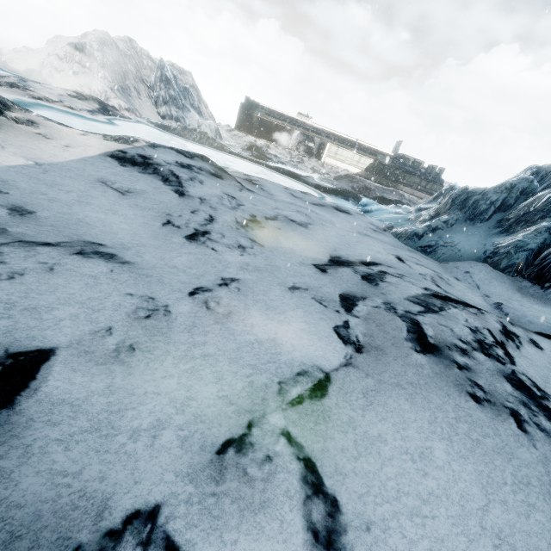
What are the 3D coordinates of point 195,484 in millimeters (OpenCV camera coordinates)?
(-506, 1326, 1750)

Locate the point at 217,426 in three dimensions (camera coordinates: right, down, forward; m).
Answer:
(-0.45, 1.18, 2.14)

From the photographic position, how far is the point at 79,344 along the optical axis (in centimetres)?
234

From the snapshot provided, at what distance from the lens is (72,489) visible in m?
1.51

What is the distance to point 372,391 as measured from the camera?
122 inches

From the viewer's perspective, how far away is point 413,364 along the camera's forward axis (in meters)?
3.71

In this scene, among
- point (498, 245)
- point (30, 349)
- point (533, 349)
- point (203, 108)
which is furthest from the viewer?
point (203, 108)

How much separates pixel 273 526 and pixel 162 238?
4476mm

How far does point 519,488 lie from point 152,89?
36848 millimetres

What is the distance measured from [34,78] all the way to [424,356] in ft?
101

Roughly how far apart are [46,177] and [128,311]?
4.63m

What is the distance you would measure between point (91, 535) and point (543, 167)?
18.6m

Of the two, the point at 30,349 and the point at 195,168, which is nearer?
the point at 30,349

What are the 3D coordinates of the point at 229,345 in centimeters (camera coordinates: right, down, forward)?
(-50, 76, 298)

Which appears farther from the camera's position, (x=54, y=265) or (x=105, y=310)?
(x=54, y=265)

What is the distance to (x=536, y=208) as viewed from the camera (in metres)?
10.5

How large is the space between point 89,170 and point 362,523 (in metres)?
8.07

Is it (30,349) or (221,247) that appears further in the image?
(221,247)

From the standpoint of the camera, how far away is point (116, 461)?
1.72m

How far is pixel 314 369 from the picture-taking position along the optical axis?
307 centimetres

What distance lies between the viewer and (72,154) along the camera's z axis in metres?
6.99

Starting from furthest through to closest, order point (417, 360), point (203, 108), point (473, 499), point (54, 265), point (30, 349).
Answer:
point (203, 108), point (417, 360), point (54, 265), point (473, 499), point (30, 349)

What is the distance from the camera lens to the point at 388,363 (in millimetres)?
3596
